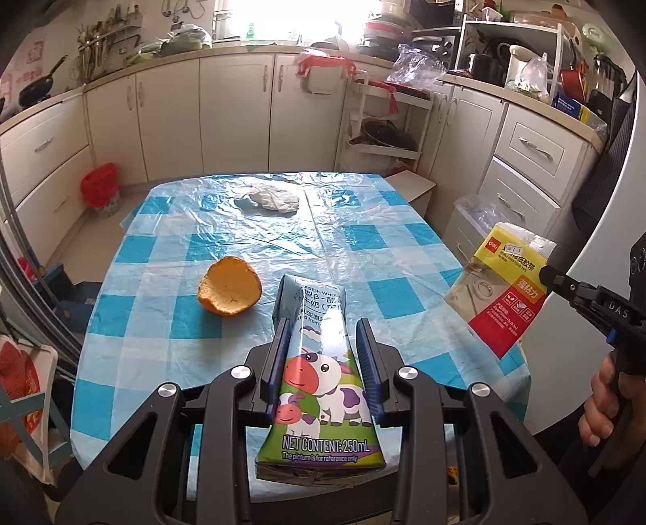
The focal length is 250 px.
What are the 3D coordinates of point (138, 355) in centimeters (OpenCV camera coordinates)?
(-17.4, 8.8, 17.7)

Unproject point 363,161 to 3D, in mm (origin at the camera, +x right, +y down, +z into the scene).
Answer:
(202, -484, 1117)

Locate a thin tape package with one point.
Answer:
[501, 283]

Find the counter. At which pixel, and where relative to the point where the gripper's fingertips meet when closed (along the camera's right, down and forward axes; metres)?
(404, 250), offset (0.118, -0.051, 0.210)

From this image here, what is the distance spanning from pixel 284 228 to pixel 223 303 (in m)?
0.157

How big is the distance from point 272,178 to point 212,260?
23.4cm

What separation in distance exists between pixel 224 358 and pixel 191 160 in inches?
50.75

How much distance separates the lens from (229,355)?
0.201 metres

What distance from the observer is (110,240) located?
0.861m

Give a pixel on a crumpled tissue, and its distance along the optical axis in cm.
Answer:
(271,199), 38.0 cm

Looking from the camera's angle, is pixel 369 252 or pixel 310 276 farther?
pixel 369 252

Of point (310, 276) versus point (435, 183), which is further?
point (435, 183)

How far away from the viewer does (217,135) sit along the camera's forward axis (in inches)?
42.47

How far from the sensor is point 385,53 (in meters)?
1.087

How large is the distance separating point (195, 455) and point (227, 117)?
130.1 cm

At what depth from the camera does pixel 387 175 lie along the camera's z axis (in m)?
1.134

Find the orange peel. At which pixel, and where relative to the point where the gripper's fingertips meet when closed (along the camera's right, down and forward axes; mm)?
[229,292], offset (-90, -6, 103)

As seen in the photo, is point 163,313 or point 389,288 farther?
point 389,288

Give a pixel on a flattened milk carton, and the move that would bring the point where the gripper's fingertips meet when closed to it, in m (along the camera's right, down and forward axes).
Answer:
[323,376], offset (0.001, 0.006, -0.047)

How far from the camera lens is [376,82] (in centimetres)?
82.5

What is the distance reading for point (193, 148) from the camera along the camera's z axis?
1089 mm

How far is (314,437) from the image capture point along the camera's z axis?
0.062 meters
